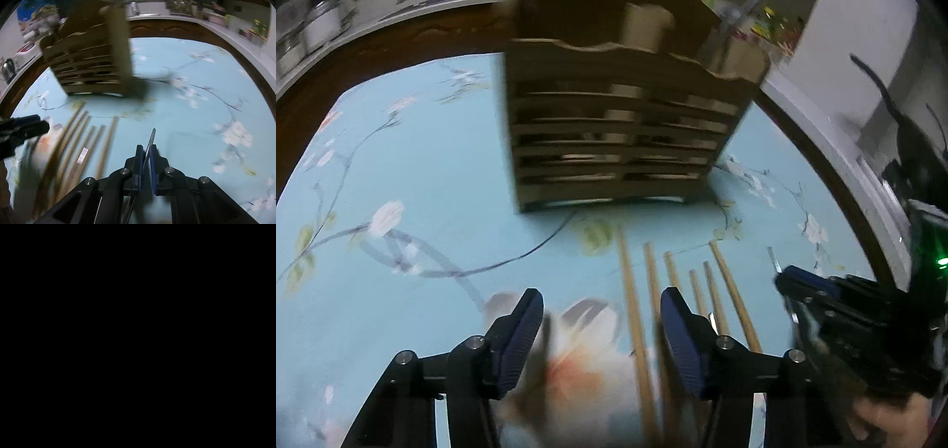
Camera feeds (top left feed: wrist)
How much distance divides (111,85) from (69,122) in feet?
0.301

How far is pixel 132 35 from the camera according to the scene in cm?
98.2

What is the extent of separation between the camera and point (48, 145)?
0.470ft

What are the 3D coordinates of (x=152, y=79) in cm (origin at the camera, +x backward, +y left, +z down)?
(-20.5, -2.6, -5.9)

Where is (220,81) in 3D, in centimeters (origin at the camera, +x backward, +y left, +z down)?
(-18.6, -16.8, -6.6)

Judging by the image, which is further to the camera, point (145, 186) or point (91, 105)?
point (91, 105)

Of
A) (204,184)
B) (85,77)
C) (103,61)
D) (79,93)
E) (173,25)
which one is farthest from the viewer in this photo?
(173,25)

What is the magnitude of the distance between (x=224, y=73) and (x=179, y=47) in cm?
16.0

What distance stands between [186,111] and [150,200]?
0.122 m

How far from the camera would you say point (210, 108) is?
0.148 metres

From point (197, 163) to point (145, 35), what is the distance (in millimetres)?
1183

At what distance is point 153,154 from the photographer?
0.304ft

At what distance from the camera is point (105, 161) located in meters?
0.122

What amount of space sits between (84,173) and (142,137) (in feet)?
0.281

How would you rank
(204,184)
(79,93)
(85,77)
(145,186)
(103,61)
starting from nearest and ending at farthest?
(204,184) → (145,186) → (103,61) → (85,77) → (79,93)

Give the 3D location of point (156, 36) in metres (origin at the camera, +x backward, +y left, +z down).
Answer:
(-0.950, -0.174, -0.742)

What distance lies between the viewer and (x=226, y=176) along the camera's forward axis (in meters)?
0.087

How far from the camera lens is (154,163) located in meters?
0.078

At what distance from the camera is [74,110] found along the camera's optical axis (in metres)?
0.183

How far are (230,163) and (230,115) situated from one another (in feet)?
0.257

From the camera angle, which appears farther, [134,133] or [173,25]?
[173,25]

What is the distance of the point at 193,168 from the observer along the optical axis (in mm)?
103

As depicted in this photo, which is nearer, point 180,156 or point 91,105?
point 180,156
